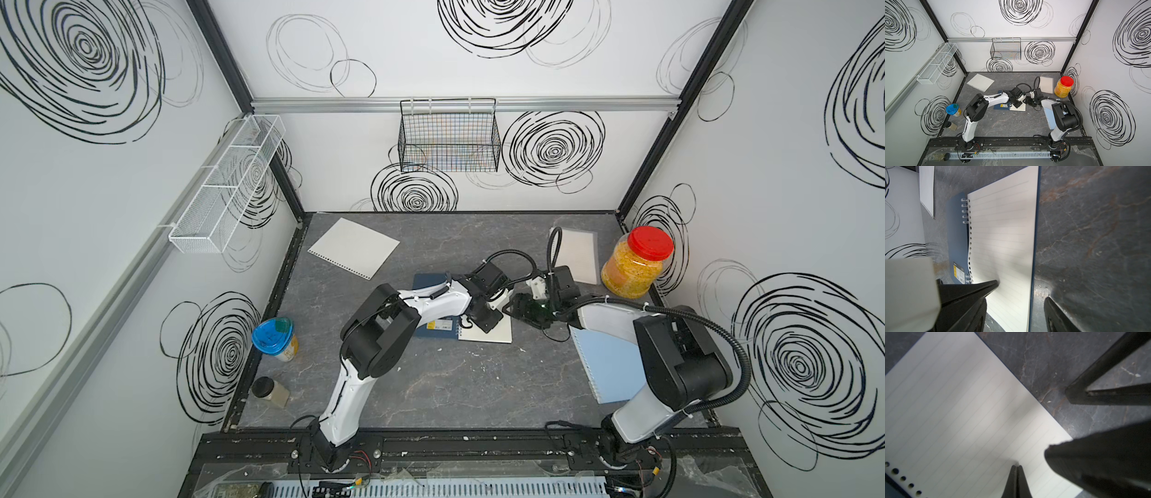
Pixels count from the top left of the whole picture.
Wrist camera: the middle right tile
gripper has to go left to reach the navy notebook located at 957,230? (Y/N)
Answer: Y
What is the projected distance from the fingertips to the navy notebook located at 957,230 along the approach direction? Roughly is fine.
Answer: ~17 cm
